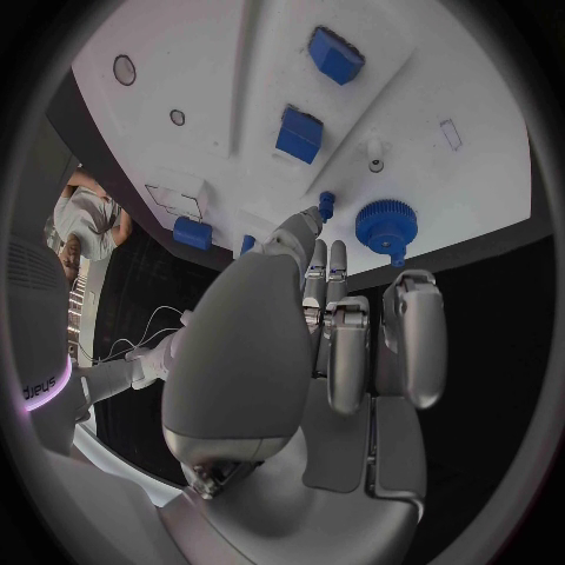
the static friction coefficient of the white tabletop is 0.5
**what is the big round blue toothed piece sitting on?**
the white tabletop

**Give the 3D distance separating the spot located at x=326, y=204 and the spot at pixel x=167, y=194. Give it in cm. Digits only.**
16.6

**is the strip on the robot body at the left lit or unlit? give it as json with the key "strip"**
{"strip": "lit"}

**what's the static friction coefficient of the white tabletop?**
its static friction coefficient is 0.5.

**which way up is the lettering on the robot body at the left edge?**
the lettering is upside down in the photo.

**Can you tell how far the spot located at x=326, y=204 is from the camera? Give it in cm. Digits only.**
12.5

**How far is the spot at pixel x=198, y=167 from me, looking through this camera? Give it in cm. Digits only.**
12.4

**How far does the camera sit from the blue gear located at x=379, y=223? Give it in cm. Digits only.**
12.1

